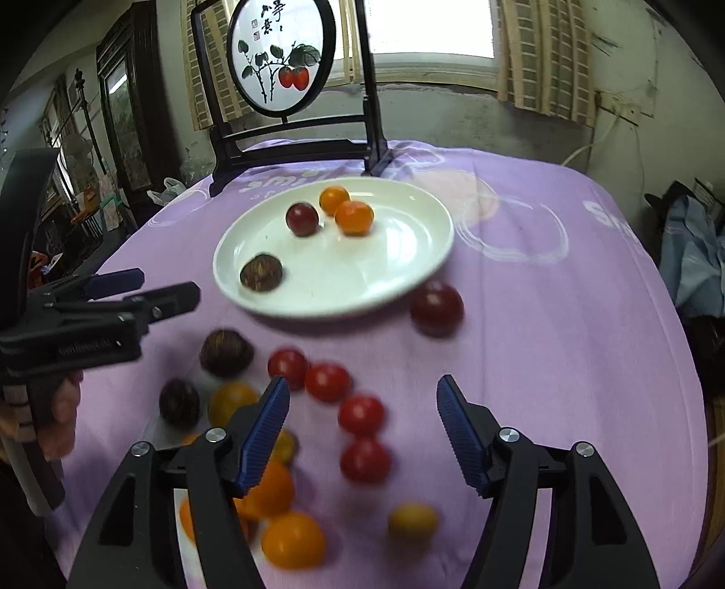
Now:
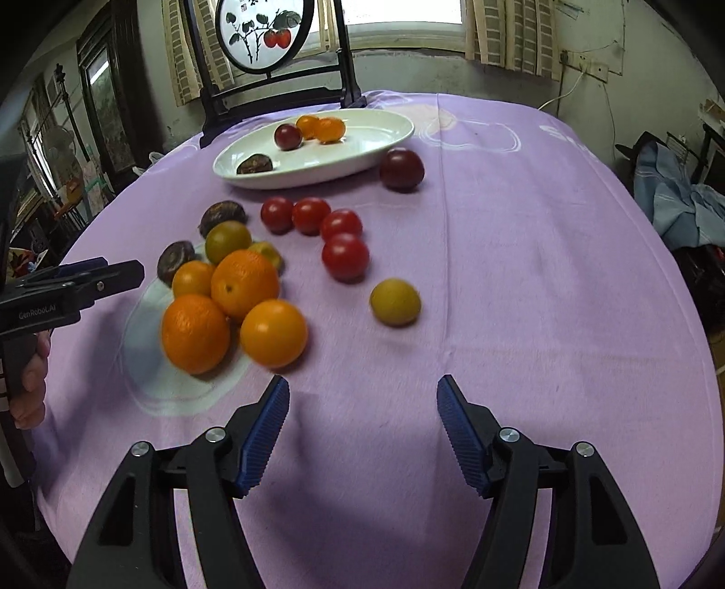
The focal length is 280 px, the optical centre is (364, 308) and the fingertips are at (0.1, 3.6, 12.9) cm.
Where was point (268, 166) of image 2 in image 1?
[277, 274]
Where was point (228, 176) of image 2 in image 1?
[228, 289]
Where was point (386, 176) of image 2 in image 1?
[419, 321]
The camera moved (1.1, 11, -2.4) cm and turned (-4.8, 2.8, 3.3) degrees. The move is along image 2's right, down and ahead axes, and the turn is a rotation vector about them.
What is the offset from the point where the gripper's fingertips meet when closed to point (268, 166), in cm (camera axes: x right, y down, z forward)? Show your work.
Match in image 1: (277, 274)
Lens distortion: too large to triangulate
Estimated depth ~ 26.9 cm
Right of the camera ~ -10.6 cm
Down from the camera ~ -15.8 cm
From the fingertips = (right, down, depth) - fingertips = (-10.6, -15.8, 26.9) - (0.1, 3.6, 12.9) = (-10.7, -19.4, 14.0) cm
Would the fingertips close on that exact spot? no
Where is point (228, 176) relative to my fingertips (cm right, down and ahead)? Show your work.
Match in image 1: (228, 289)
Lens distortion: too large to triangulate
Estimated depth ~ 23.7 cm
Right of the camera ~ -13.8 cm
Down from the camera ~ -13.4 cm
From the fingertips = (right, down, depth) - fingertips = (-13.8, -13.4, 23.7) - (0.1, 3.6, 12.9) = (-13.9, -17.0, 10.8) cm
Would the fingertips close on that exact spot? no
